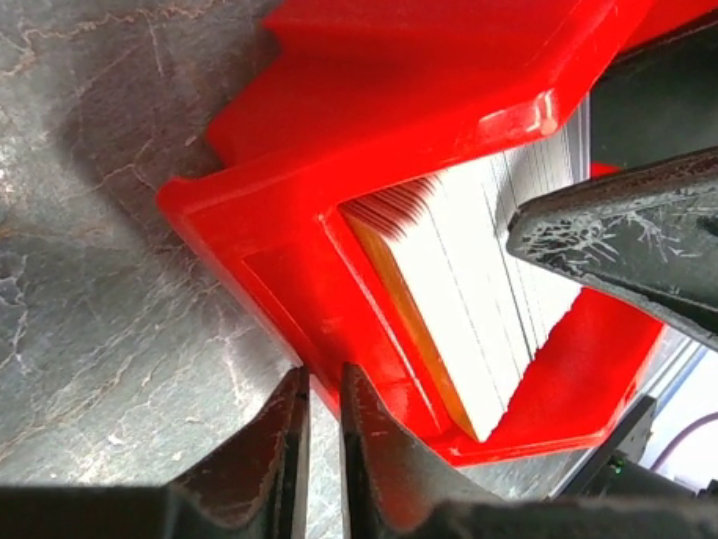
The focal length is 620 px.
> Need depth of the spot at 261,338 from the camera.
About 173 millimetres.
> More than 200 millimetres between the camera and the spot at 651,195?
Nope.
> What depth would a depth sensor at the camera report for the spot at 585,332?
About 184 millimetres.
